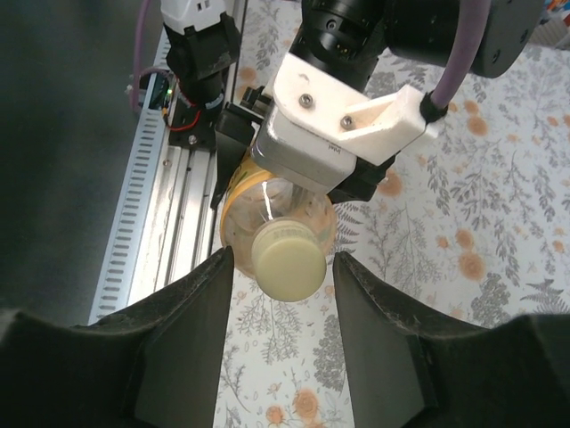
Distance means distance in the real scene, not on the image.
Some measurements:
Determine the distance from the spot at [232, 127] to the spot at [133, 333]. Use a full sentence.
The actual distance between the spot at [232, 127] and the spot at [133, 333] is close to 0.153m.
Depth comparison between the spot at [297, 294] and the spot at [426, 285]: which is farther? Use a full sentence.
Between the spot at [297, 294] and the spot at [426, 285], the greater distance from the camera belongs to the spot at [426, 285].
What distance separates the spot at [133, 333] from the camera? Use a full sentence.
The spot at [133, 333] is at a depth of 0.059m.
